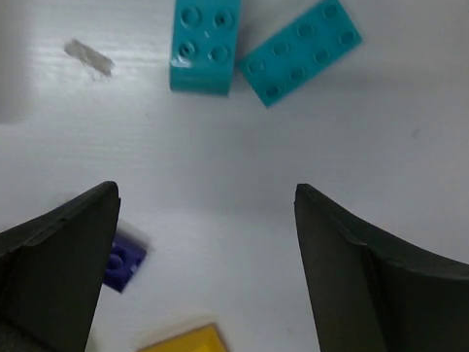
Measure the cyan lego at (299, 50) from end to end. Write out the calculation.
Actual size ≈ 6.2 cm
Endpoints: (251, 85), (347, 17)
Size in pixels = √((347 - 251)² + (85 - 17)²) = 118 px
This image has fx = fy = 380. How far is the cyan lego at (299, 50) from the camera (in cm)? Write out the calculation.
Distance from the camera = focal length × actual size / size in pixels = 380 × 6.2 / 118 = 20.0 cm
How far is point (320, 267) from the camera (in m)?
0.105
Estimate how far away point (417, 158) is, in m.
0.238
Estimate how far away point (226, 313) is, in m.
0.266
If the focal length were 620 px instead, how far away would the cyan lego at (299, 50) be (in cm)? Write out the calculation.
Distance from the camera = focal length × actual size / size in pixels = 620 × 6.2 / 118 = 32.6 cm
